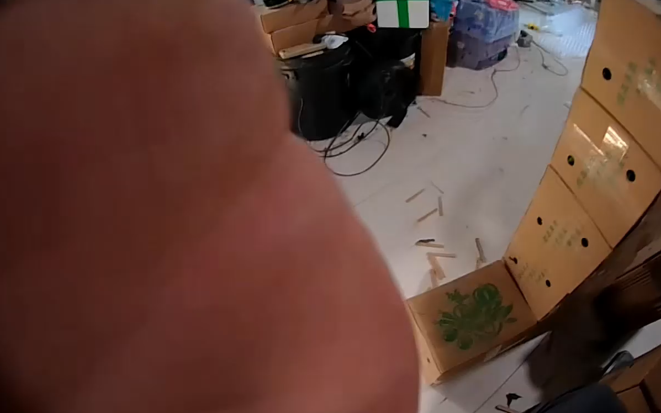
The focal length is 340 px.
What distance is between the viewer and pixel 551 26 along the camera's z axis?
201.0 cm

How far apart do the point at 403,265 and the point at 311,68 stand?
2.596 feet

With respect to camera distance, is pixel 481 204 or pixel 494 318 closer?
pixel 494 318

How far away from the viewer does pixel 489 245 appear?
1018 mm

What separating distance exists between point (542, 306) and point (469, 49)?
1.48 metres

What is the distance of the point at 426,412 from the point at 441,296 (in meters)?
0.31

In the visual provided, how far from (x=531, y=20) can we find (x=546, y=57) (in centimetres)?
69.0

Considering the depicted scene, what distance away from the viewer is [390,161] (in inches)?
51.92

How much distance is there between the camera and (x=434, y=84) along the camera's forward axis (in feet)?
4.97

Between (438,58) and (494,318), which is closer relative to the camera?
(494,318)

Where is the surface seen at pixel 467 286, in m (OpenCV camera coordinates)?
(0.342, 0.195, 0.776)

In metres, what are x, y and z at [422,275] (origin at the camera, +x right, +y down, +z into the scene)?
(0.285, 0.211, 1.005)

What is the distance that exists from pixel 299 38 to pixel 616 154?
3.602 ft

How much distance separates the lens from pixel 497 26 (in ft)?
4.70

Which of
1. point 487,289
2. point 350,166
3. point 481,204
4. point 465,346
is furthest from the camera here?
point 350,166

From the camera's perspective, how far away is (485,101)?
4.945 feet

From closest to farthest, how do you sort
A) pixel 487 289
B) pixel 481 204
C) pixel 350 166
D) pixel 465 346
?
pixel 465 346, pixel 487 289, pixel 481 204, pixel 350 166

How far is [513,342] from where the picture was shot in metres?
0.73

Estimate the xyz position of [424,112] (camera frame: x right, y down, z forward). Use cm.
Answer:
(43.2, -44.1, 148.5)

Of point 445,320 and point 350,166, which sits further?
point 350,166

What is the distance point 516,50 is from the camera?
5.686 feet

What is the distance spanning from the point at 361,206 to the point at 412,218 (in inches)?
7.63

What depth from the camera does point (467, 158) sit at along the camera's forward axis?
1281mm
